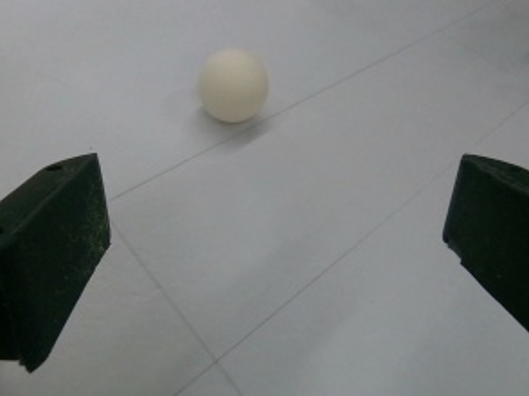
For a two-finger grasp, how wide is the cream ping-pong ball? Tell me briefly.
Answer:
About 36 millimeters.
